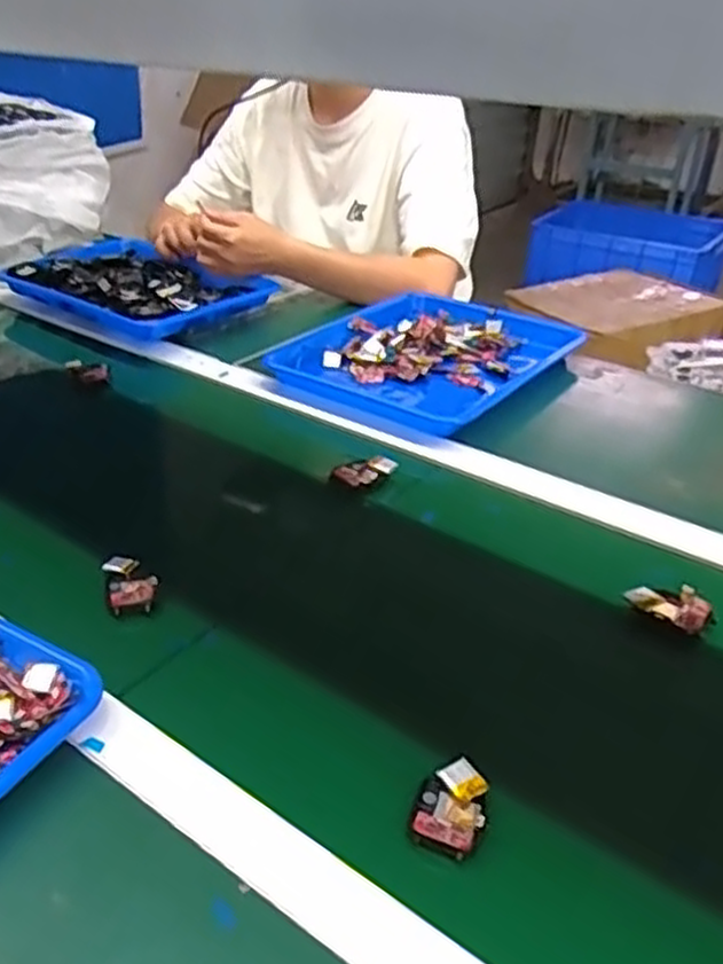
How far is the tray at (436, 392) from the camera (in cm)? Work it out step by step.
Endpoints: (261, 361), (585, 336)
Physical size ≈ 37.4 cm
Apparent size = √((585 − 261)² + (361 − 336)²) = 325 px
Focal length ≈ 850 px
Distance = focal length × physical size / apparent size = 850 × 37.4 / 325 = 97.8 cm
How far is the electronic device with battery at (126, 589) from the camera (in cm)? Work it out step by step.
Endpoints: (119, 555), (119, 617)
Physical size ≈ 4.7 cm
Apparent size = 617 − 555 = 62 px
Distance = focal length × physical size / apparent size = 850 × 4.7 / 62 = 64.4 cm
